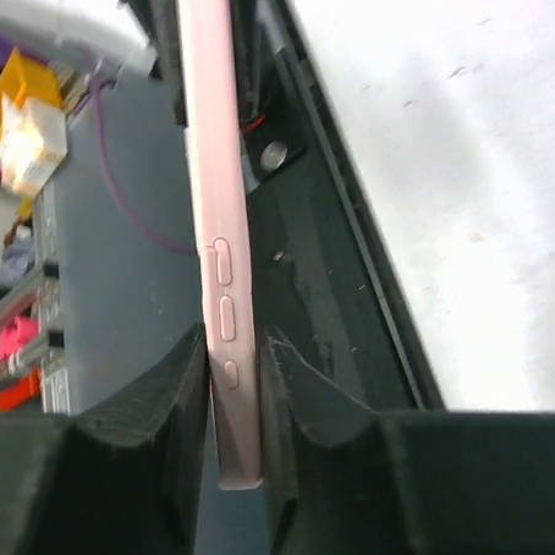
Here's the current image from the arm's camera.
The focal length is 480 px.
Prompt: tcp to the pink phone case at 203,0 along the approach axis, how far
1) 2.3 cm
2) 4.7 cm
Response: 2

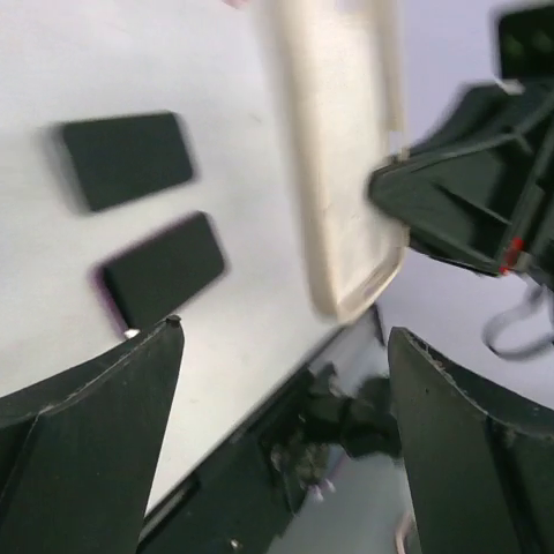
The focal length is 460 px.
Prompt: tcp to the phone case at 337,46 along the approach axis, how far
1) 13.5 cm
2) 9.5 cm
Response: 2

